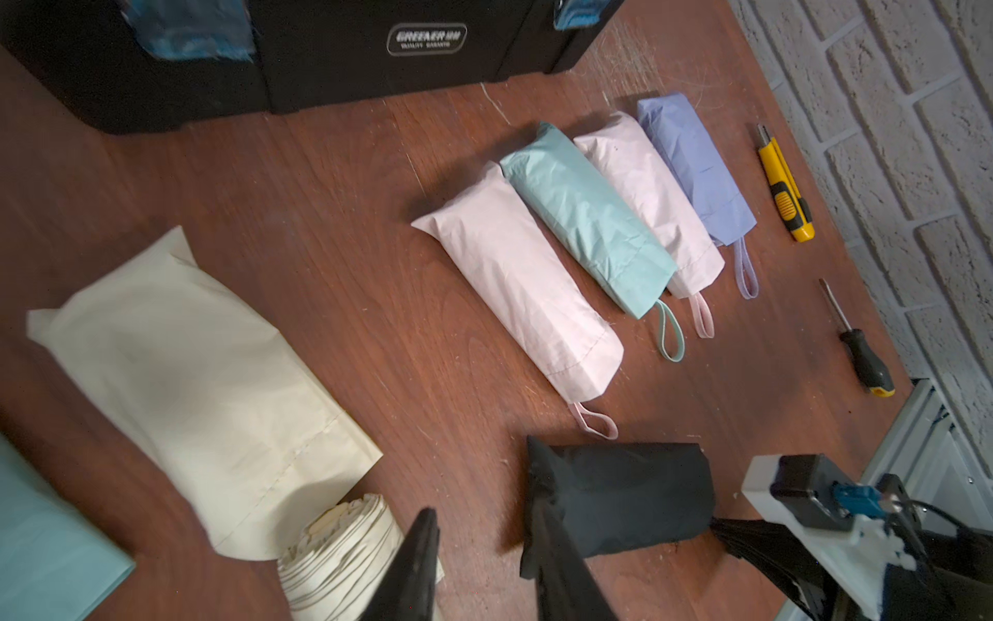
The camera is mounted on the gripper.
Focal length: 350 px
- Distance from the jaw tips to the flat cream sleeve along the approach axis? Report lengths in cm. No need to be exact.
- approximately 9 centimetres
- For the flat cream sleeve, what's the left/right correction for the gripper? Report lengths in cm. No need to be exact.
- left: 16 centimetres
